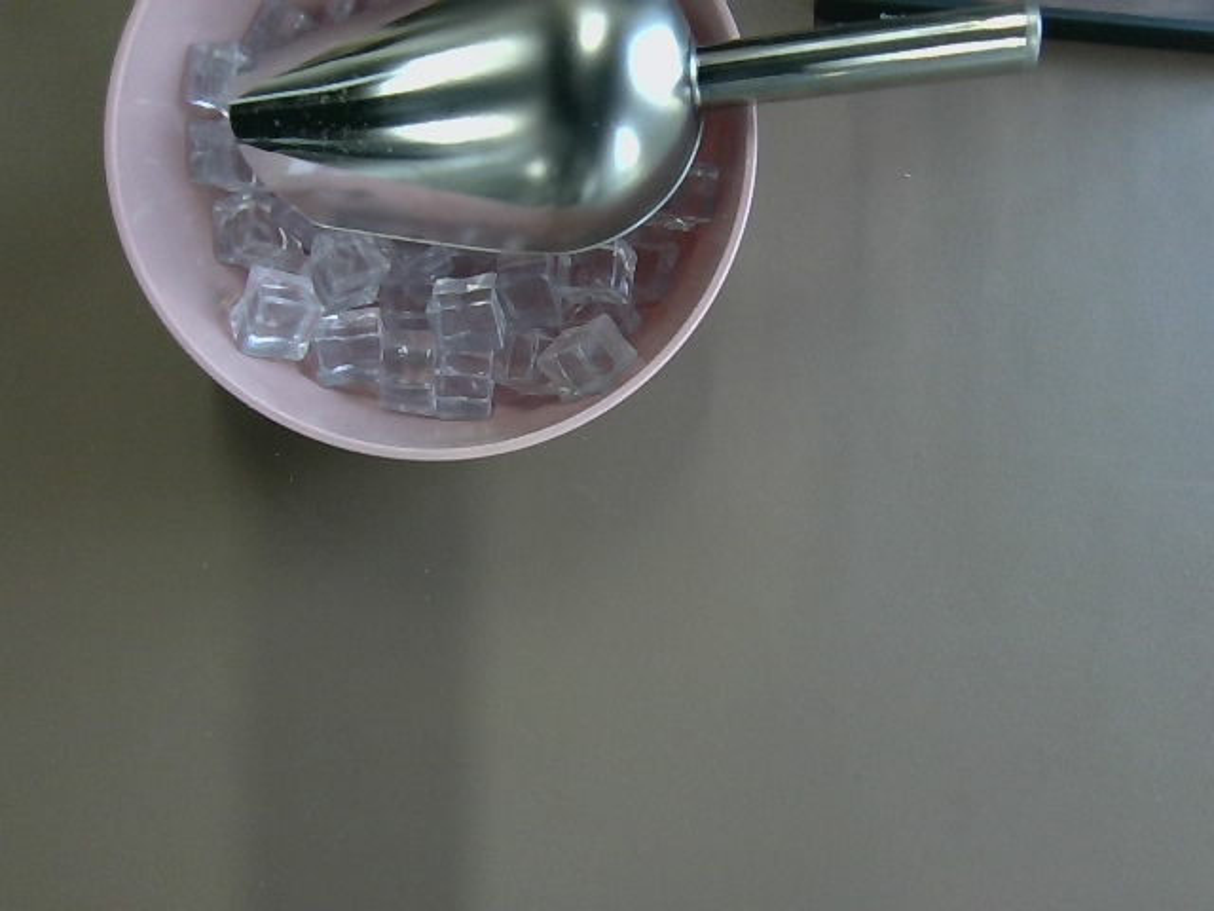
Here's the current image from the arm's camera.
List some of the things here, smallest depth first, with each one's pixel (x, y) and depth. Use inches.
1. metal ice scoop: [496, 124]; 10.1 in
2. pink bowl: [162, 221]; 11.0 in
3. clear ice cube: [209, 74]; 11.2 in
4. clear ice cube: [277, 314]; 11.6 in
5. clear ice cube: [215, 158]; 11.6 in
6. clear ice cube: [588, 359]; 11.7 in
7. clear ice cube: [607, 272]; 11.7 in
8. clear ice cube: [693, 204]; 11.8 in
9. clear ice cube: [530, 298]; 11.8 in
10. clear ice cube: [247, 230]; 11.9 in
11. clear ice cube: [348, 270]; 11.9 in
12. clear ice cube: [463, 314]; 12.0 in
13. clear ice cube: [515, 369]; 12.2 in
14. clear ice cube: [346, 348]; 12.2 in
15. clear ice cube: [406, 376]; 12.3 in
16. clear ice cube: [456, 395]; 12.3 in
17. clear ice cube: [657, 249]; 12.6 in

